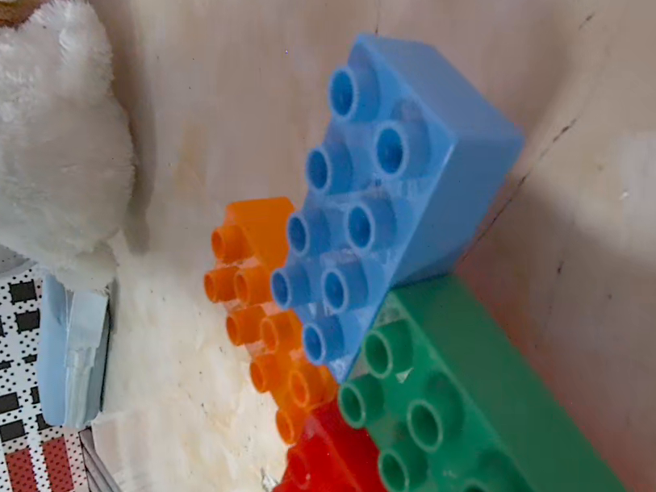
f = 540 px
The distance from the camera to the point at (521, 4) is 11.3cm.
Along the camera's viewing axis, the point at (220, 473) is 31.8cm out.
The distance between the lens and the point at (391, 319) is 10.6cm.
